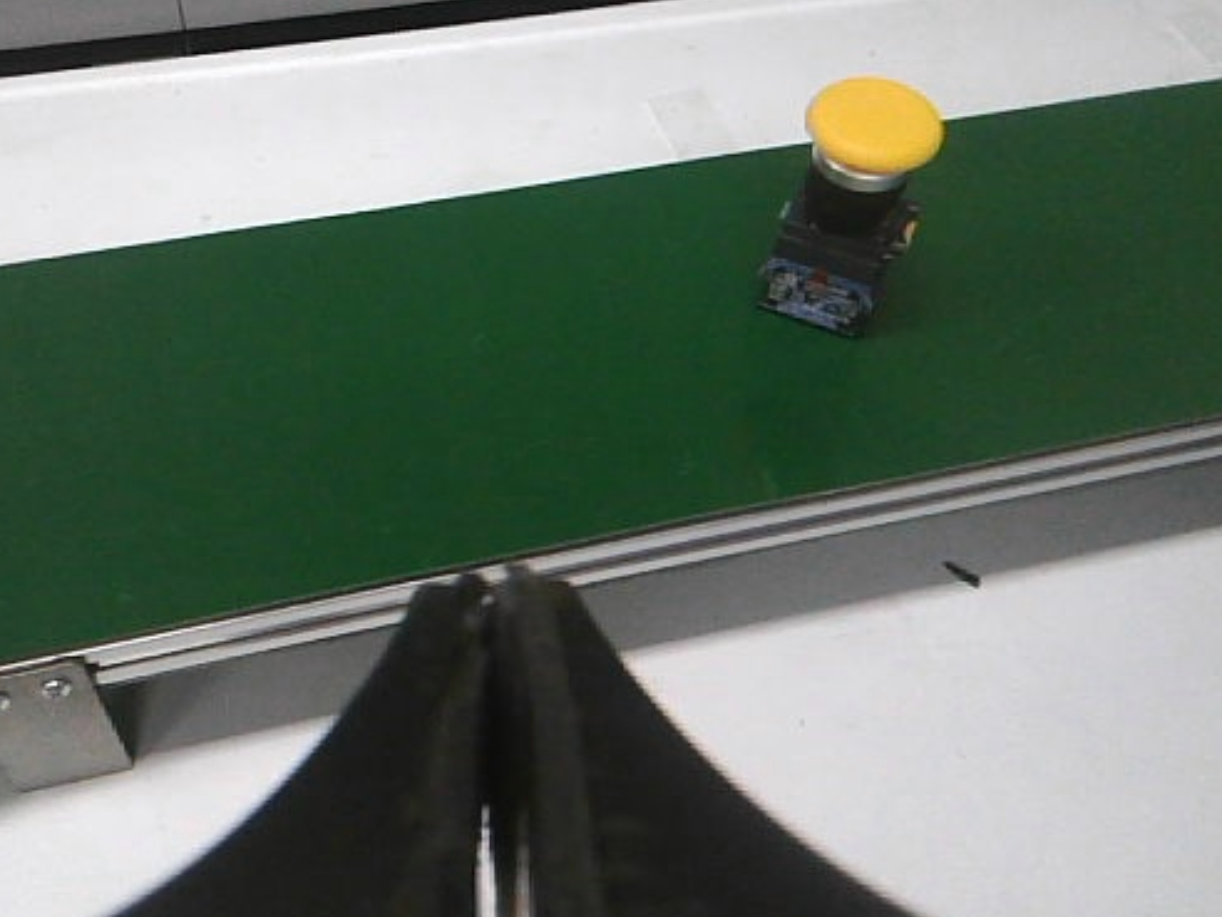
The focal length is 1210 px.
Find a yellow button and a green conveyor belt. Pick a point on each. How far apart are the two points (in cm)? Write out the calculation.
Yellow button: at (873, 125), depth ≈ 33.6 cm
Green conveyor belt: at (1, 463), depth ≈ 35.9 cm
Gap across the image ≈ 26.6 cm
Depth gap = 35.9 - 33.6 = 2.3 cm
Straight-line distance = sqrt(gap across the image^2 + depth gap^2) = sqrt(26.6^2 + 2.3^2) = 26.7 cm
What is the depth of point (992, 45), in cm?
61.2
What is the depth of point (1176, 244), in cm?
42.2
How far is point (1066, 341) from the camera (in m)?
0.393
